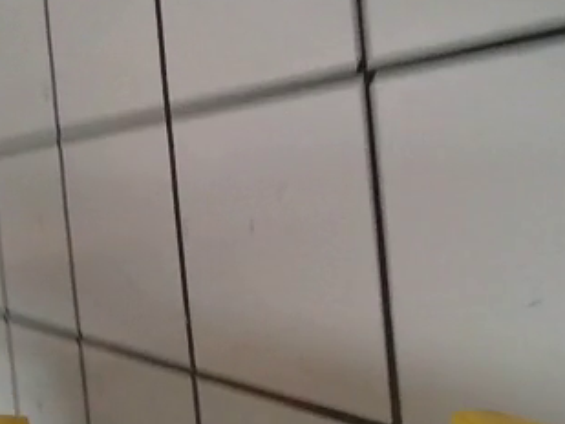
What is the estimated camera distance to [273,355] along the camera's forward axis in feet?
0.794

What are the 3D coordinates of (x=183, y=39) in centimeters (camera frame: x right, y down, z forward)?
(-3.6, -6.3, 26.0)

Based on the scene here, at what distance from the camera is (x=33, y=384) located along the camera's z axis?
408mm

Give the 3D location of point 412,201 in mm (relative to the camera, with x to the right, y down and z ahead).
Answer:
(33, -3, 192)

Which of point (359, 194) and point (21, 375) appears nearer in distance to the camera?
point (359, 194)

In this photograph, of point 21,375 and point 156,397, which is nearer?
point 156,397

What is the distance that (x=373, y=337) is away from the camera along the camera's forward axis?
208mm

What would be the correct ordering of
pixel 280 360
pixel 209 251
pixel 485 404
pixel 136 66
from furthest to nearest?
1. pixel 136 66
2. pixel 209 251
3. pixel 280 360
4. pixel 485 404

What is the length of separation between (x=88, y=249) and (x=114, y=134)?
62 millimetres

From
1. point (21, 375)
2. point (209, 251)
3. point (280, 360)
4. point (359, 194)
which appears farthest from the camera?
point (21, 375)

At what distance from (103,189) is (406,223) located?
0.169 meters

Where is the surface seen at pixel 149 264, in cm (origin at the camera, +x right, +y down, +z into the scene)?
(-5.5, 2.1, 29.6)

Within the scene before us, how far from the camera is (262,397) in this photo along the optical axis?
249 millimetres

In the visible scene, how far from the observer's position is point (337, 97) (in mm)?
207

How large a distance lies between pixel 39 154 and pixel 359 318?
0.734ft

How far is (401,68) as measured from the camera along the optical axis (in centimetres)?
19.0

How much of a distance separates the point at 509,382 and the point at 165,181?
0.152 meters

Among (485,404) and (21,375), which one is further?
(21,375)

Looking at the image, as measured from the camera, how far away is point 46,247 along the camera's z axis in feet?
1.227

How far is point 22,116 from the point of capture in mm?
379

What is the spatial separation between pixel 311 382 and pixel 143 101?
5.12 inches

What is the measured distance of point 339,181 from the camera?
21.1 centimetres

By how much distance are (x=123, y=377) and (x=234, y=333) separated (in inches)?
3.64
